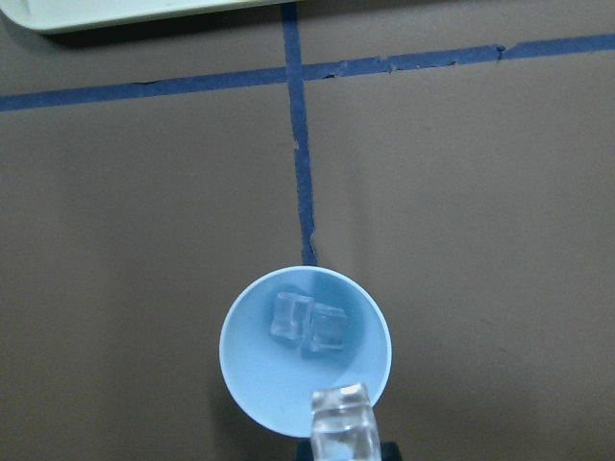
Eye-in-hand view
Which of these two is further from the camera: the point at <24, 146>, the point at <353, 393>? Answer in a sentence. The point at <24, 146> is the farther one.
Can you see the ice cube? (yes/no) yes
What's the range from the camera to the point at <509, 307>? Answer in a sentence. Its depth is about 10.8 in.
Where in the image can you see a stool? This photo doesn't show any stool.
